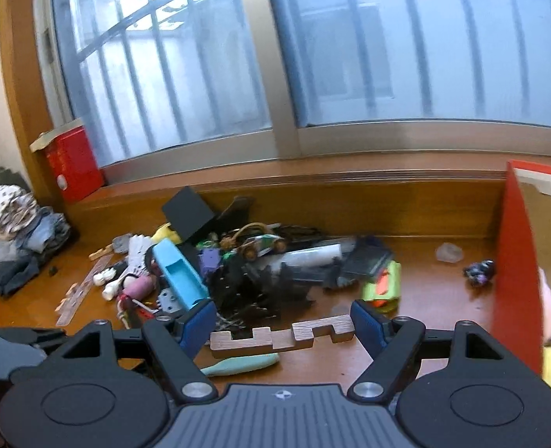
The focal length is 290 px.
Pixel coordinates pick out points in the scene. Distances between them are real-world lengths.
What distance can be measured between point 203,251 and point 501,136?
48.4 centimetres

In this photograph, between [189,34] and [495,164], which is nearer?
[495,164]

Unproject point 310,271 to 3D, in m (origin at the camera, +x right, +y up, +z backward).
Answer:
(0.040, -0.054, -0.331)

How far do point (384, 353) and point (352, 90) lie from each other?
469mm

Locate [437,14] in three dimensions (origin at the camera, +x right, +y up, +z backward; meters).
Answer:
(0.303, 0.406, -0.386)

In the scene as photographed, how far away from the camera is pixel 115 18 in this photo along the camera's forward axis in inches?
23.13

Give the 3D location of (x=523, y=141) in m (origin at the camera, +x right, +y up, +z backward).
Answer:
(0.401, 0.140, -0.334)

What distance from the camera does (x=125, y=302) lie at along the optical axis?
1.074 ft

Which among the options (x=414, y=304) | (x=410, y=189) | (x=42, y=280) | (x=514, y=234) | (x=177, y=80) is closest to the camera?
(x=514, y=234)

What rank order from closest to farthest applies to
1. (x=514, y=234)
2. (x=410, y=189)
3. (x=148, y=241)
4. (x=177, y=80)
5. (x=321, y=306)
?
(x=514, y=234), (x=321, y=306), (x=410, y=189), (x=148, y=241), (x=177, y=80)

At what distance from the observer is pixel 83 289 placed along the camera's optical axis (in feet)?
1.448

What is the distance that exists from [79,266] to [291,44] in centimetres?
61.1

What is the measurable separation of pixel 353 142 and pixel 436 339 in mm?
413

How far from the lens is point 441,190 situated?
1.087 ft

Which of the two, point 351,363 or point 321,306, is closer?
point 351,363

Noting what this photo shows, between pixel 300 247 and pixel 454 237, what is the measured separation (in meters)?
0.218

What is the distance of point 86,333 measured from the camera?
0.239ft

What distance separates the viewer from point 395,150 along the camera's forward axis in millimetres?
428

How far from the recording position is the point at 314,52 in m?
0.424

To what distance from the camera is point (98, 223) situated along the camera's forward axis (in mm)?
622

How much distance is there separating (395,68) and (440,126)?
0.154 meters

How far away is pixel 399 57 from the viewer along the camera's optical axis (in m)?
0.441

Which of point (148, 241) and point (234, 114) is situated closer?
point (148, 241)
